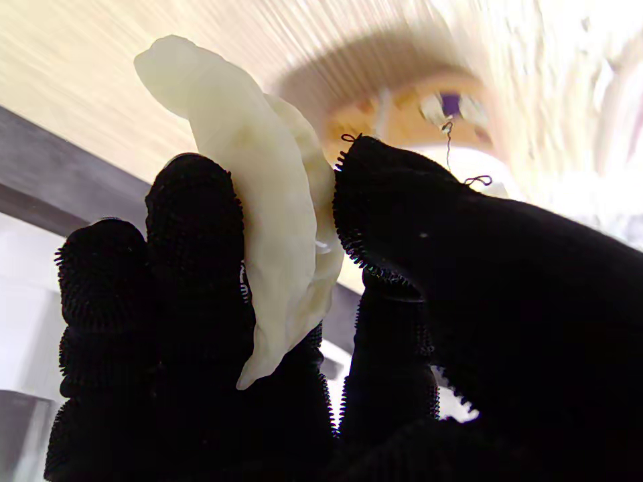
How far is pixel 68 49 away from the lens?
219 mm

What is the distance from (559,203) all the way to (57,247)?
439 millimetres

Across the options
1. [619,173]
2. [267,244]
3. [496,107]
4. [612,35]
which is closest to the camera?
[267,244]

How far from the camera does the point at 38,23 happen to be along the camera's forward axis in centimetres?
20.1

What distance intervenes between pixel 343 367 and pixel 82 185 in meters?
0.509

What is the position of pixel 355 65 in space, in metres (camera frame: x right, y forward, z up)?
(0.019, 0.212, 0.100)

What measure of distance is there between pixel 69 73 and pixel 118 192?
0.446ft

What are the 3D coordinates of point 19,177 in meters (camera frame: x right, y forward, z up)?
(-0.248, 0.281, 0.052)

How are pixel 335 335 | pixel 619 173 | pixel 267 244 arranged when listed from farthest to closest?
pixel 335 335 → pixel 619 173 → pixel 267 244

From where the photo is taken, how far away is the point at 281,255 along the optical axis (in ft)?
0.329

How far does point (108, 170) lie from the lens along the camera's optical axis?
1.147 feet

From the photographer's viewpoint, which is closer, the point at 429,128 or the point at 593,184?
the point at 429,128

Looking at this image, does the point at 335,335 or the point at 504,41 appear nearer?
the point at 504,41

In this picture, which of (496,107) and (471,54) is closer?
(471,54)

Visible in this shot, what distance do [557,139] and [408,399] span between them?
22.6cm

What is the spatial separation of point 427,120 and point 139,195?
305mm

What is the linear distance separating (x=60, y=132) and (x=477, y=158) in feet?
1.119

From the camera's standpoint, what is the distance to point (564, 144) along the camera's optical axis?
260 millimetres

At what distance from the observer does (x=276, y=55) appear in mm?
210

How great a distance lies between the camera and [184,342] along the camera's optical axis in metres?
0.091

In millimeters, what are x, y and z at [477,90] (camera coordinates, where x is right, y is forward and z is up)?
(87, 213, 85)

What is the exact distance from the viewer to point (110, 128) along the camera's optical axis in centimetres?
30.0

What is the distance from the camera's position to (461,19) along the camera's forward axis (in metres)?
0.179
